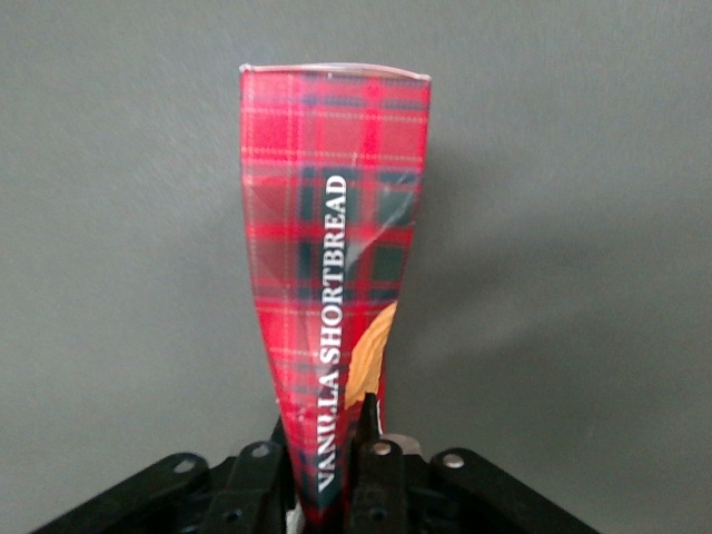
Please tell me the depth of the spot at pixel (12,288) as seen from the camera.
20.8 centimeters
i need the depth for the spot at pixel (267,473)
10.7 centimeters
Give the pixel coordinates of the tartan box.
(334,245)
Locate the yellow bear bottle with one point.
no yellow bear bottle in view
